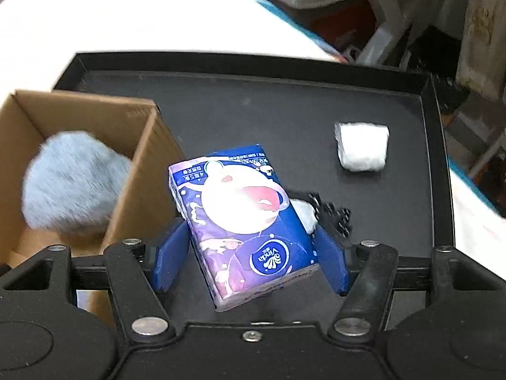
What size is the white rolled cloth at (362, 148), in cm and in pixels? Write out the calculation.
Actual size ≈ 4.3 cm
Edges: (362, 122), (362, 172)
Apparent size = 172 - 122 = 50 px
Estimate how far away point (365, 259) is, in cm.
9.2
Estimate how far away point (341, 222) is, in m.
0.257
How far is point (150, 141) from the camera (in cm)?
21.3
